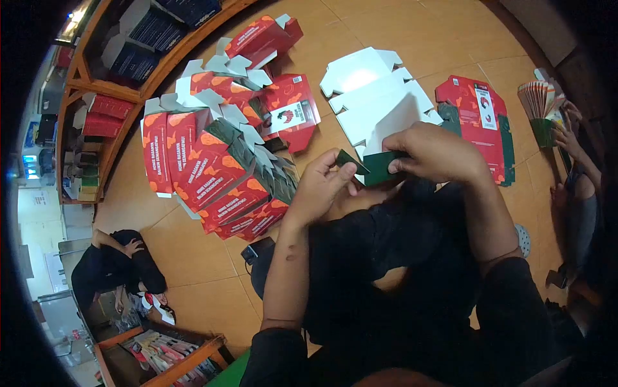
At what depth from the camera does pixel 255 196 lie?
1.284ft

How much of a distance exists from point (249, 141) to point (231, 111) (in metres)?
0.087

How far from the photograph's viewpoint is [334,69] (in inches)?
21.84

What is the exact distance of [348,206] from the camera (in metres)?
0.559

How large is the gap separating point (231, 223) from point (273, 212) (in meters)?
0.105

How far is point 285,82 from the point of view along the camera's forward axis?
0.520m

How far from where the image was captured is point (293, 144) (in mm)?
535

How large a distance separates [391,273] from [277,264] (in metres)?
0.363

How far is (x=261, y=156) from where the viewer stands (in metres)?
0.476

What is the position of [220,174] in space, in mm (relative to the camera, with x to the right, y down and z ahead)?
(-182, -40, 347)

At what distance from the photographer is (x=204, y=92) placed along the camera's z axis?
0.367m

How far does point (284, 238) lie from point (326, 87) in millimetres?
498

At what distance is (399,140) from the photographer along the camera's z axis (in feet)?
0.764

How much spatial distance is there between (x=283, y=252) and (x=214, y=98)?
1.201 feet

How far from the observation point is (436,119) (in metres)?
0.470

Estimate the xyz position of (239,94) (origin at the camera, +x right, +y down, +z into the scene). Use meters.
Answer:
(-0.172, -0.229, 0.384)

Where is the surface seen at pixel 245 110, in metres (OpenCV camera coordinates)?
(-0.159, -0.194, 0.403)

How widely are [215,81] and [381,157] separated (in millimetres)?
396
